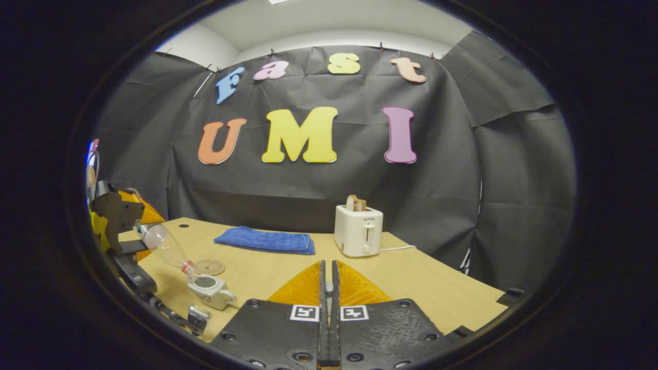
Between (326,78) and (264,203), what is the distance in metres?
0.804

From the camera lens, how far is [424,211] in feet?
2.082

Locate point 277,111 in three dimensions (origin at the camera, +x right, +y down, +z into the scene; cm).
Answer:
(-26.8, -43.9, 72.5)

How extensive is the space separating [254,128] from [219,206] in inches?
19.16

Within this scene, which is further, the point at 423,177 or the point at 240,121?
the point at 240,121

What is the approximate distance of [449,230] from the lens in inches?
23.01

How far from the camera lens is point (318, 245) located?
0.579m

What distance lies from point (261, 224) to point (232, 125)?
63.1 cm

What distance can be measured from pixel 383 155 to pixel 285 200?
1.552 ft

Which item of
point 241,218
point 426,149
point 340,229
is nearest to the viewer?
point 340,229

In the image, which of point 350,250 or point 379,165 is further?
point 379,165

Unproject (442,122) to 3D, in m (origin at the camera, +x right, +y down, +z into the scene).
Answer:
(0.526, -0.354, 0.592)

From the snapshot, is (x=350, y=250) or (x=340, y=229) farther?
(x=340, y=229)

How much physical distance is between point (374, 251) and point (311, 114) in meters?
0.700

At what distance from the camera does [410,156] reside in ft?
2.085

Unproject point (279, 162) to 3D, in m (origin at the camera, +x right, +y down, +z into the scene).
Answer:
(-0.226, -0.134, 0.711)

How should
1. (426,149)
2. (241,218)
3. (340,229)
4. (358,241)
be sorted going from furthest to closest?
(241,218) → (426,149) → (340,229) → (358,241)

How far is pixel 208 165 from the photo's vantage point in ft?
2.351

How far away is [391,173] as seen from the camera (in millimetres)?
667

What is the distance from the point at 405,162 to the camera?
0.641 meters

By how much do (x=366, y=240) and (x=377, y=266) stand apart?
0.095m

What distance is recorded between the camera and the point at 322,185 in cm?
69.4

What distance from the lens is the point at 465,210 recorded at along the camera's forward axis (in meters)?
0.562
